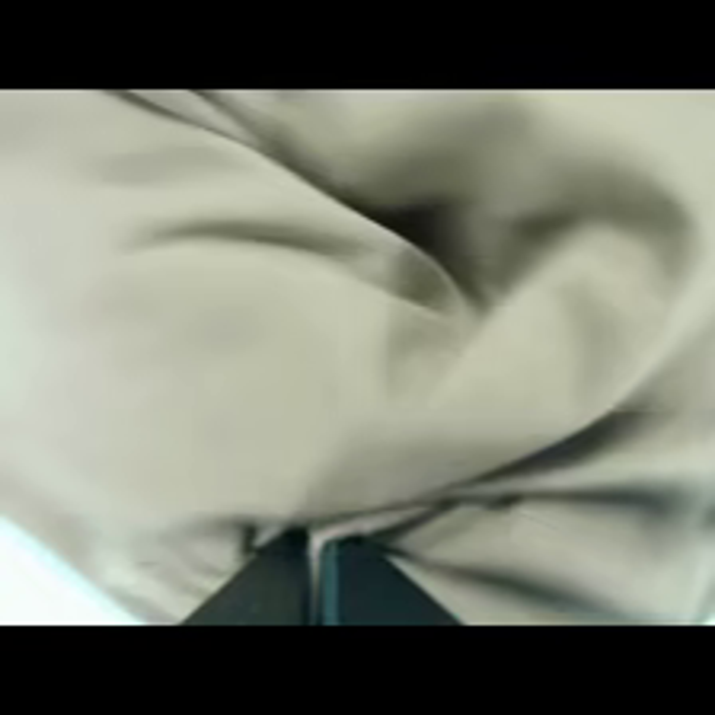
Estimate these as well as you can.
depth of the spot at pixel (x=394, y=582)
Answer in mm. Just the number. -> 150
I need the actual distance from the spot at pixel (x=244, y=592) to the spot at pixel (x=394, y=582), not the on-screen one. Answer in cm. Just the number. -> 3.1
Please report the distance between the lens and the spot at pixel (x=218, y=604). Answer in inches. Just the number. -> 5.4
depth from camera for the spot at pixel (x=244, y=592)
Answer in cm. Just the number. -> 14.4
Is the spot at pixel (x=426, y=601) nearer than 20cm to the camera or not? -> yes
